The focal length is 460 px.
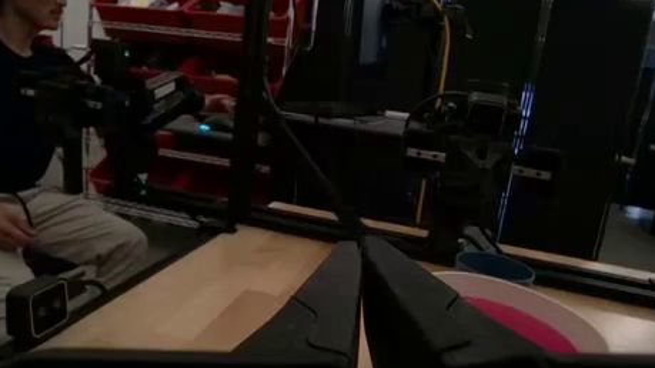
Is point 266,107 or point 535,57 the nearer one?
point 266,107

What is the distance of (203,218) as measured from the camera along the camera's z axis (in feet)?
2.745

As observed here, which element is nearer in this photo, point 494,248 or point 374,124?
point 494,248

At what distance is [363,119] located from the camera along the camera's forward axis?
130.0 centimetres

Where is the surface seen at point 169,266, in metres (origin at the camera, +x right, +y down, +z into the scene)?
(-0.214, 0.111, 0.618)

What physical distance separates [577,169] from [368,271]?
2.693 m

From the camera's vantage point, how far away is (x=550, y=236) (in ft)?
8.230

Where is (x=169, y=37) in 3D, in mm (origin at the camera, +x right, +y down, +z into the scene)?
(-829, -763, 2367)

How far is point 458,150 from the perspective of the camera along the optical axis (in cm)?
56.9

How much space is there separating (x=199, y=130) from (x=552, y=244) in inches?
80.47

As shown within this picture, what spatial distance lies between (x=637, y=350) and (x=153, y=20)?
95.78 inches

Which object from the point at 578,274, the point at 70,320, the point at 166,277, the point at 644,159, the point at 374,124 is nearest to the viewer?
the point at 70,320

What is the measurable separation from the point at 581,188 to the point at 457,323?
2725 millimetres

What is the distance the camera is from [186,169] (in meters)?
2.387

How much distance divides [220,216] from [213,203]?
42 mm

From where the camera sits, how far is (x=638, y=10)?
235.1 centimetres

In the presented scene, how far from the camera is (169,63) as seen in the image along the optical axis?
2447 millimetres

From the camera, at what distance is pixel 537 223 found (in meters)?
2.515

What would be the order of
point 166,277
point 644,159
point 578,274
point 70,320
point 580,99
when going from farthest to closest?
point 644,159 → point 580,99 → point 578,274 → point 166,277 → point 70,320

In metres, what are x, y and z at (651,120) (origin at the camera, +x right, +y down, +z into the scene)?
(2.701, -0.531, 3.916)

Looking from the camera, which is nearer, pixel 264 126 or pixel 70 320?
pixel 70 320

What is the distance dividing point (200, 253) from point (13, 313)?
0.957 feet

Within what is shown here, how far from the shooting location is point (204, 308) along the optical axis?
523 mm
